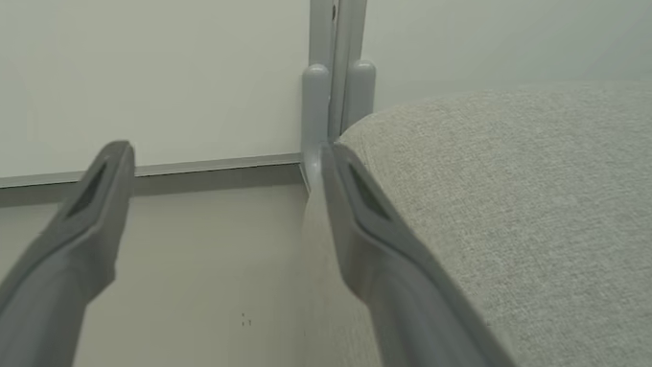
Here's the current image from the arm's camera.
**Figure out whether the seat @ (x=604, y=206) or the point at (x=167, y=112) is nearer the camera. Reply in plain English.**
The seat @ (x=604, y=206) is nearer.

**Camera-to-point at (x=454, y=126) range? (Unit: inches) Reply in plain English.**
Estimated at 14.4 inches.

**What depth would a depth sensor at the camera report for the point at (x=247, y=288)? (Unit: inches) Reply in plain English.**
Its depth is about 26.0 inches.

